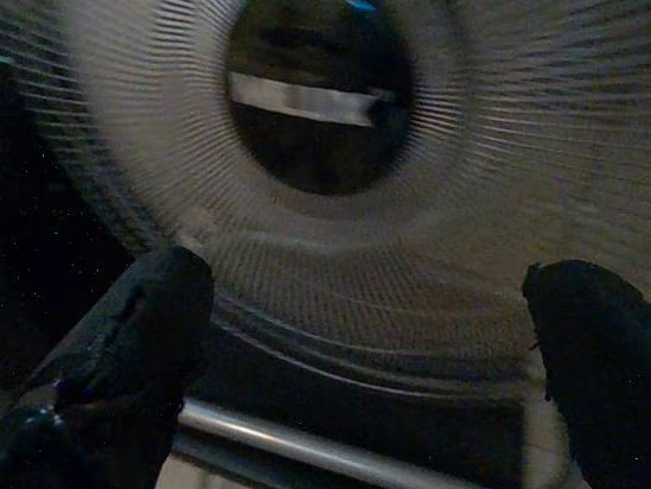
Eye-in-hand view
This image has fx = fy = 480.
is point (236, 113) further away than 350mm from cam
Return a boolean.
False
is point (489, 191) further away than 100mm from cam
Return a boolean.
True
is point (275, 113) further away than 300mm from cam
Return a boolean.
False
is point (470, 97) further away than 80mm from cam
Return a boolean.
True
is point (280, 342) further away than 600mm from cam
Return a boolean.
False
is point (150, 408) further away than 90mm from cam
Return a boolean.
False
